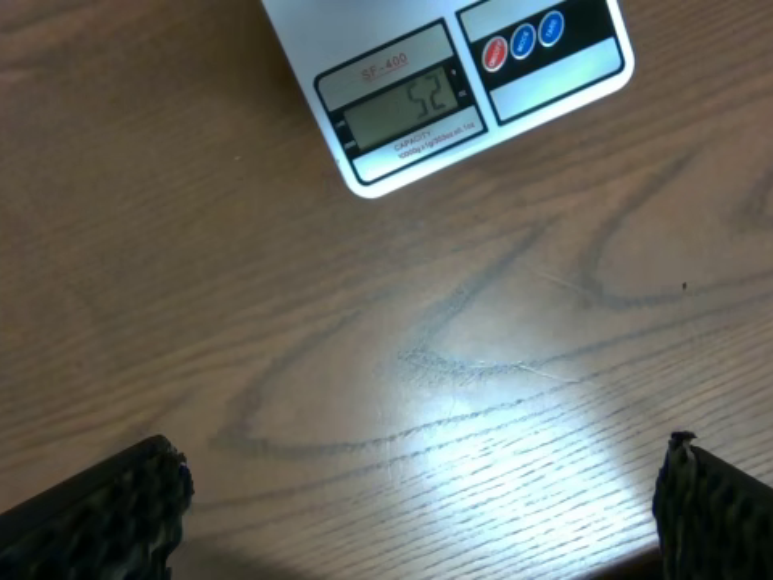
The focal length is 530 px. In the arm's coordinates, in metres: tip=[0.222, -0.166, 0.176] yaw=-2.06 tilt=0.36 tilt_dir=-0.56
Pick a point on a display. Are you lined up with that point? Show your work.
Display: at (417, 102)
Going straight down, the gripper lands at: (415, 321)
Gap right in the picture ≈ 0.000 m
Gap up in the picture ≈ 0.109 m
Picture right, in the arm's axes = (cos(yaw), sin(yaw)) = (cos(-2.06), sin(-2.06)) = (-0.470, -0.883)
Picture up, in the arm's axes = (-sin(yaw), cos(yaw)) = (0.883, -0.470)
Move = gap right × picture right + gap up × picture up = 0.000 × (-0.470, -0.883) + 0.109 × (0.883, -0.470) = (0.096, -0.051) m
Target = tip + move = (0.222, -0.166) + (0.096, -0.051) = (0.318, -0.217) m
Length of the move = √(0.096² + (-0.051)²) = 0.109 m
Lined up (within 0.02 m)? 0.109 ≥ 0.02, so no
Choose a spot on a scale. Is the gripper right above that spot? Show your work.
Scale: at (432, 74)
Going straight down, the gripper lands at: (415, 321)
Gap right in the picture ≈ 0.007 m
Gap up in the picture ≈ 0.121 m
Picture right, in the arm's axes = (cos(yaw), sin(yaw)) = (cos(-2.06), sin(-2.06)) = (-0.470, -0.883)
Picture up, in the arm's axes = (-sin(yaw), cos(yaw)) = (0.883, -0.470)
Move = gap right × picture right + gap up × picture up = 0.007 × (-0.470, -0.883) + 0.121 × (0.883, -0.470) = (0.104, -0.063) m
Target = tip + move = (0.222, -0.166) + (0.104, -0.063) = (0.326, -0.229) m
Length of the move = √(0.104² + (-0.063)²) = 0.122 m
Lined up (within 0.02 m)? 0.122 ≥ 0.02, so no
